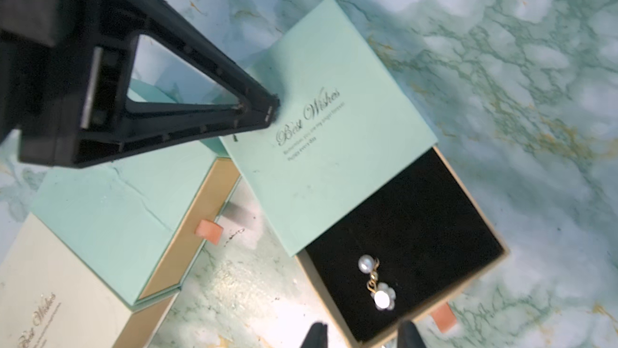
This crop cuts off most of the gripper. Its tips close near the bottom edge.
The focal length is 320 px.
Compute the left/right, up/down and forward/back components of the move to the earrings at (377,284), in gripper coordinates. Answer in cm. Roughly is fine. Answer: right by 1 centimeter; down by 3 centimeters; forward by 5 centimeters
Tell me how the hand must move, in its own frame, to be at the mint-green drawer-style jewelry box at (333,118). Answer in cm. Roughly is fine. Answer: left by 1 centimeter; up by 3 centimeters; forward by 9 centimeters
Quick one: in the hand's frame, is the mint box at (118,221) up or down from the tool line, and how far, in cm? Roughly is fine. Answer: down by 2 centimeters
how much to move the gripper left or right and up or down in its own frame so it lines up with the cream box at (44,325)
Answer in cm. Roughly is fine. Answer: left by 18 centimeters; down by 7 centimeters
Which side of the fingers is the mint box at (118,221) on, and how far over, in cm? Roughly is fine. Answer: left by 13 centimeters
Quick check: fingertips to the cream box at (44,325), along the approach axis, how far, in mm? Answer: 59 millimeters
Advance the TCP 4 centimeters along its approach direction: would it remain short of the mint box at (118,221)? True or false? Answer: true
